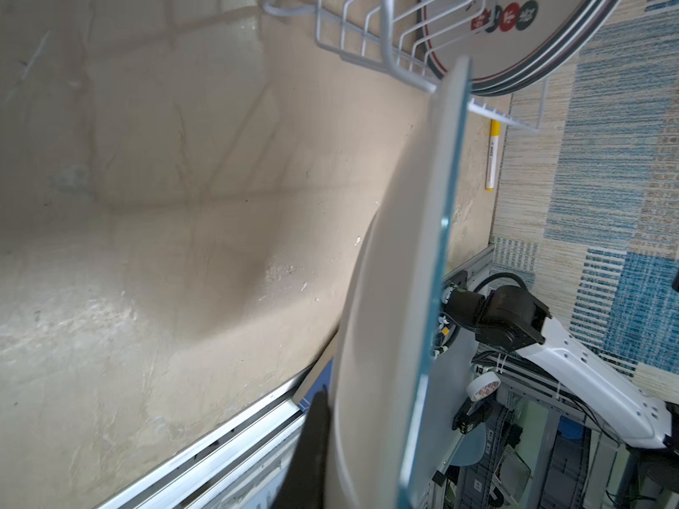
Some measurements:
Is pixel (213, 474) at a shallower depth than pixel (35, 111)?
No
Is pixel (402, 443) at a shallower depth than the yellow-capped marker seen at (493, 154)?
Yes
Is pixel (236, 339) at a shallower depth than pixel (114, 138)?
No
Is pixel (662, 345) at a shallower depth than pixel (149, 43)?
No
